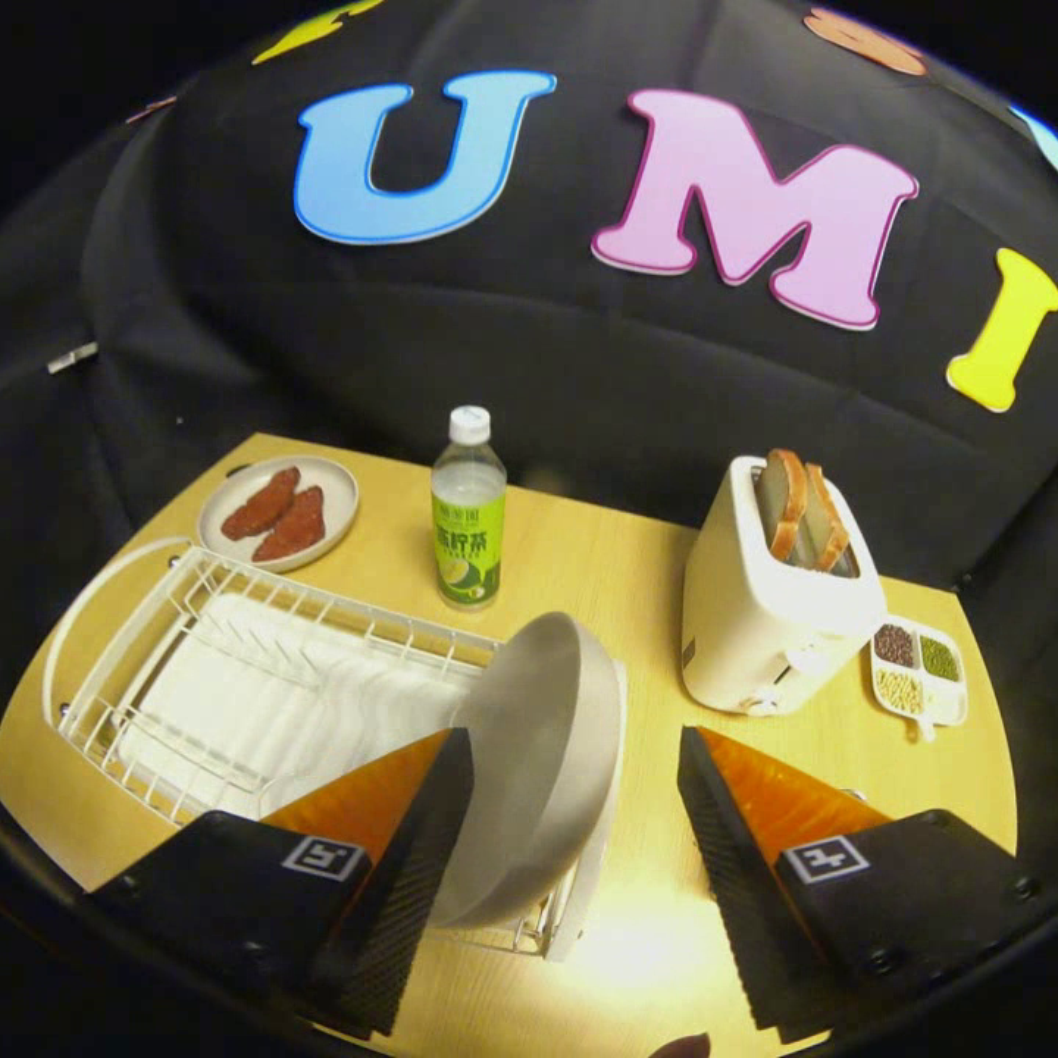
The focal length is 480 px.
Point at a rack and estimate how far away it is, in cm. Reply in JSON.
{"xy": [253, 684], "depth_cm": 32.4}
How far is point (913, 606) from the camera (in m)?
0.54
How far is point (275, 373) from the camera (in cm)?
55.8
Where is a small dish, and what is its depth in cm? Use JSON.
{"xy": [282, 510], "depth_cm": 46.3}
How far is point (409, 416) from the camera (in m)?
0.60
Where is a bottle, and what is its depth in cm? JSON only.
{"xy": [469, 507], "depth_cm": 34.9}
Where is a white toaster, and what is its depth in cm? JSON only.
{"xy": [767, 609], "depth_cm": 30.7}
